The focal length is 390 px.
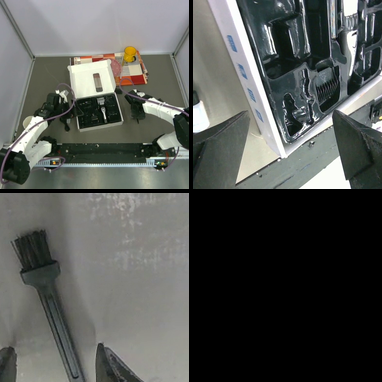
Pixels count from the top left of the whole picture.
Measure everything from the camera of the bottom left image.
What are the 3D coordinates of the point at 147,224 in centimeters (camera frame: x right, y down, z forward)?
(1.8, -2.2, 13.6)

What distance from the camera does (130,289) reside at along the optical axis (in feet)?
0.49

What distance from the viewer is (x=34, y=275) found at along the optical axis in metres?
0.13

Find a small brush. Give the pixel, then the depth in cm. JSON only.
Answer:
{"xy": [51, 313], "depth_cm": 14.5}

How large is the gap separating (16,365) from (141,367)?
5.5cm

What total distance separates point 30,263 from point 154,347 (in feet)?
0.22

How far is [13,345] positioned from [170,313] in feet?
0.21

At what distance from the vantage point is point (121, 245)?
0.14 metres

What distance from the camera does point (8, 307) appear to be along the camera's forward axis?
0.465 feet

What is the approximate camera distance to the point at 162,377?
0.18m

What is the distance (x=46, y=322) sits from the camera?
14.9 cm

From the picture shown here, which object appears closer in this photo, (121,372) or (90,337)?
(121,372)

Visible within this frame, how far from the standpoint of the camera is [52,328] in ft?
0.49

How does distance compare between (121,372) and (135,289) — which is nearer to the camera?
(121,372)

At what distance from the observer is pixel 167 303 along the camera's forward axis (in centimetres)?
15.5

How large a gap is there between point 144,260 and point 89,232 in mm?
24

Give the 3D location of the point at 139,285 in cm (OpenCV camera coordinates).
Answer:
(1.7, -0.1, 14.8)
